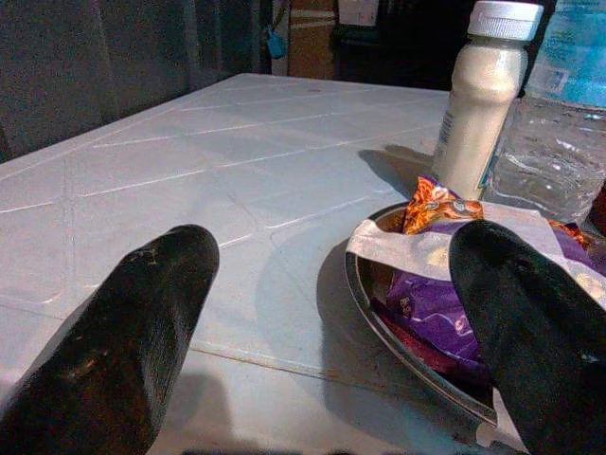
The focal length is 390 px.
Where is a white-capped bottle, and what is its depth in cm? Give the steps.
Location: (490, 63)
Edges: (452, 87), (509, 104)
Size in pixels = √((509 - 452)² + (104 - 87)²) = 59 px
True size ≈ 3.8 cm
Depth = focal length · true size / size in pixels = 390 · 3.8 / 59 = 25.1 cm
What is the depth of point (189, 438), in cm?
13.4
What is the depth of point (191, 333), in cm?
8.8
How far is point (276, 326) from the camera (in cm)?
18.0
